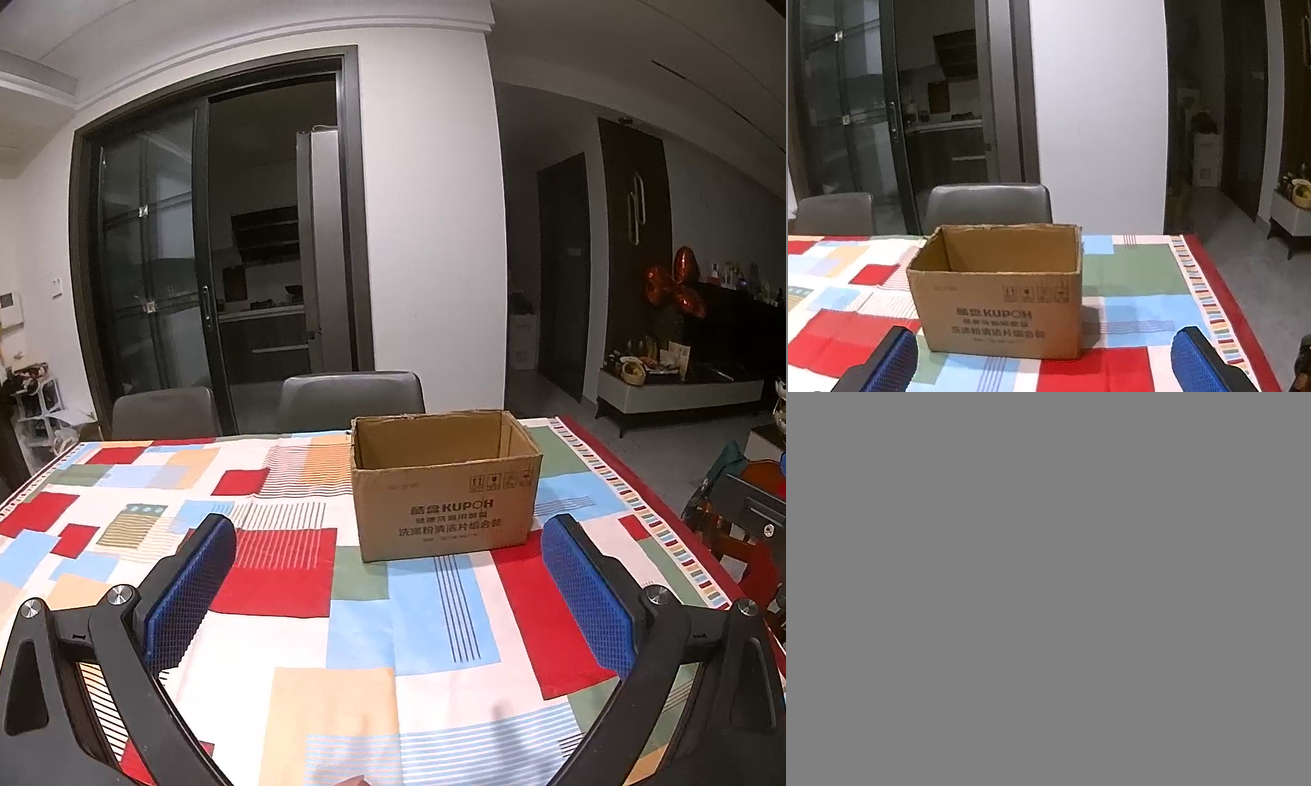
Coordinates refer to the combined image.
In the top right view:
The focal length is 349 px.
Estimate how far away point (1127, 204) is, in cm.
161.2
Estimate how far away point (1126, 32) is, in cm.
129.4
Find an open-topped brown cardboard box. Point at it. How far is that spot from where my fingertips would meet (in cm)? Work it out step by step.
Where the fingertips would meet: pixel (1047, 324), depth ~ 12.9 cm
Open-topped brown cardboard box: pixel (1000, 310), depth ~ 44.2 cm
Forward = object depth - fingertip depth = 44.2 - 12.9 = 31.3 cm
Right of the fingertips ~ -5.8 cm
Down from the fingertips ~ 6.8 cm
Total distance = sqrt(forward**2 + right**2 + down**2) = sqrt(31.3**2 + (-5.8)**2 + 6.8**2) = 32.6 cm
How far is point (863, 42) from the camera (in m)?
1.50
